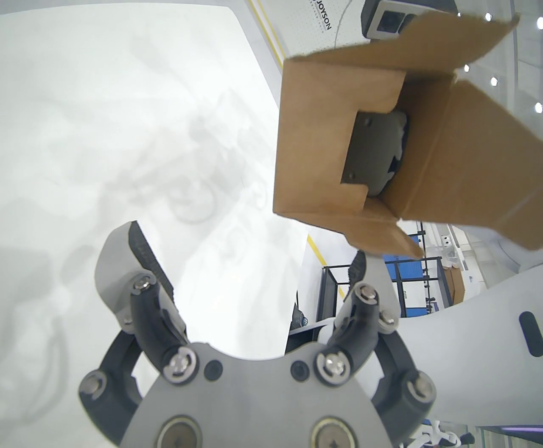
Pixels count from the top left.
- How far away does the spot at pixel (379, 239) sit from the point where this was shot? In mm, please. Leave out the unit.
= 110
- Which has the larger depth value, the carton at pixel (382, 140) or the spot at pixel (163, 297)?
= carton at pixel (382, 140)
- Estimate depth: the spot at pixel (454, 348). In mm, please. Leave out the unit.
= 344
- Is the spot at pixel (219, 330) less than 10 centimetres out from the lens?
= No
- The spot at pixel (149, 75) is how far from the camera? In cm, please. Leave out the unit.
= 25.2
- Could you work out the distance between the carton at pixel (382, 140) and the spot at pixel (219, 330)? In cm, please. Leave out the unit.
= 28.7
